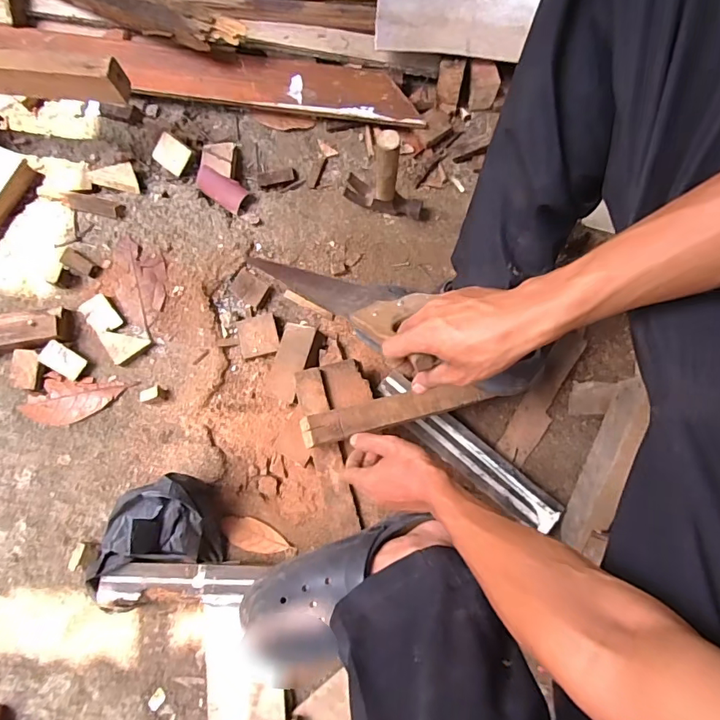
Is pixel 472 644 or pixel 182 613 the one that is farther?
pixel 182 613

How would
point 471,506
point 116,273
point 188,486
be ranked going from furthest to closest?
1. point 116,273
2. point 188,486
3. point 471,506

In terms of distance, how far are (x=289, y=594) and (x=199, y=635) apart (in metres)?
0.240

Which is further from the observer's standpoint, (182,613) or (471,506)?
(182,613)

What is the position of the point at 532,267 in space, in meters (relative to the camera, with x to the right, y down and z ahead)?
(0.192, -0.103, 0.528)

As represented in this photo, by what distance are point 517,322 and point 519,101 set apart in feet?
0.826

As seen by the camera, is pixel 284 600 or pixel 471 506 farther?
pixel 284 600

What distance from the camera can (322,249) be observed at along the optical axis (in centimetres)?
77.4

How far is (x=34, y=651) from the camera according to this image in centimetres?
65.6

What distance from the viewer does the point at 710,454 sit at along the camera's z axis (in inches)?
12.60

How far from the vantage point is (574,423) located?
0.724 m

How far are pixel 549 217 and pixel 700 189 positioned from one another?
0.166 m

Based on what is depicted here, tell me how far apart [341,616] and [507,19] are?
902 mm

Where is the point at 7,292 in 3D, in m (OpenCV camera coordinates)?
(-0.559, -0.108, 0.755)

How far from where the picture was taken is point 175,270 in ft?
2.494

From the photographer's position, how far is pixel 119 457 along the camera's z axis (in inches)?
27.77

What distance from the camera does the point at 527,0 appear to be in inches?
30.73

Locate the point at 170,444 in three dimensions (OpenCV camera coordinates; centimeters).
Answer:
(-28.2, 12.7, 70.9)

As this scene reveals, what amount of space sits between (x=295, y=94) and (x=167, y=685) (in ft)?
2.979

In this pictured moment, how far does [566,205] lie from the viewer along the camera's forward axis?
465 mm

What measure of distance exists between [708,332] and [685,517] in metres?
0.131

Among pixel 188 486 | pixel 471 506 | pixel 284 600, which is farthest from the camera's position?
pixel 188 486

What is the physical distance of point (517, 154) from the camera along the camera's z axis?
0.479m
